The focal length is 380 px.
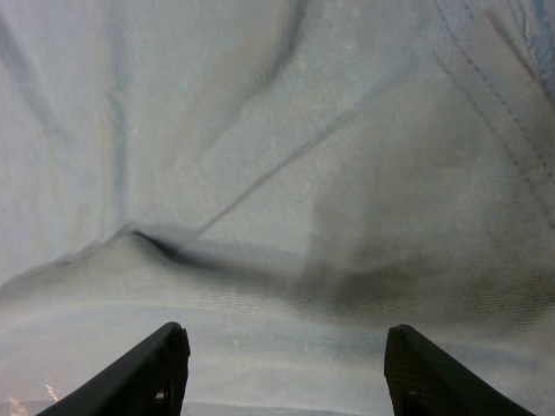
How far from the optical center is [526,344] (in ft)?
0.442

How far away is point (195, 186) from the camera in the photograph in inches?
6.86

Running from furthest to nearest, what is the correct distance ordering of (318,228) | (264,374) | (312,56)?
1. (264,374)
2. (318,228)
3. (312,56)

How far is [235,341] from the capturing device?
20.2cm

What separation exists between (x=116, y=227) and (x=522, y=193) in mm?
192

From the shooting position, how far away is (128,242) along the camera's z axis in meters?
0.209

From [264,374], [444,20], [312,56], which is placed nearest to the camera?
[444,20]

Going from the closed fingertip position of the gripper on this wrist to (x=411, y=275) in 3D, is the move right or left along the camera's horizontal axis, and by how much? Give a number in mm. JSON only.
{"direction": "right", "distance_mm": 50}

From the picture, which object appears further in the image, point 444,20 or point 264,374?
point 264,374

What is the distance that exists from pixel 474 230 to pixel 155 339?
0.352 feet

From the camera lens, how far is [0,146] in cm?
22.8

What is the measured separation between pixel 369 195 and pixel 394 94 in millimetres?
37

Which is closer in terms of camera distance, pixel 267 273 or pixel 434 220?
pixel 434 220

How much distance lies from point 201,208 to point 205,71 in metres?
0.062

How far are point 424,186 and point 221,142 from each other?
0.273 feet

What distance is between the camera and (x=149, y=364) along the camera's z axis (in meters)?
0.072

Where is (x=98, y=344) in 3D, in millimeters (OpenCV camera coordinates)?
(-126, 97, 267)

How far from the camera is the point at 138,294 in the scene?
8.47 inches

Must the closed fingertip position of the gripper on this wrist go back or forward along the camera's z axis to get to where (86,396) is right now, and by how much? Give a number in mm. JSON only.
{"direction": "back", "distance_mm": 36}

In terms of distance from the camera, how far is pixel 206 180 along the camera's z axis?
170 millimetres

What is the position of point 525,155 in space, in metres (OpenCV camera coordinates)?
(0.077, -0.016, 0.113)

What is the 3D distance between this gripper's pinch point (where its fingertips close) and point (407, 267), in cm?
7.0

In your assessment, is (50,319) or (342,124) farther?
(50,319)

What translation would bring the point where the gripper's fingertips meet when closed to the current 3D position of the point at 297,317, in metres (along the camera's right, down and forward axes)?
(0.008, 0.017, 0.083)

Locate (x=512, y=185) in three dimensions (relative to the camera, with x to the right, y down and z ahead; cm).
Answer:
(7.5, -0.7, 11.8)

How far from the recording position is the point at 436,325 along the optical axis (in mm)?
148

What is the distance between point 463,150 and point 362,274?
0.204 ft
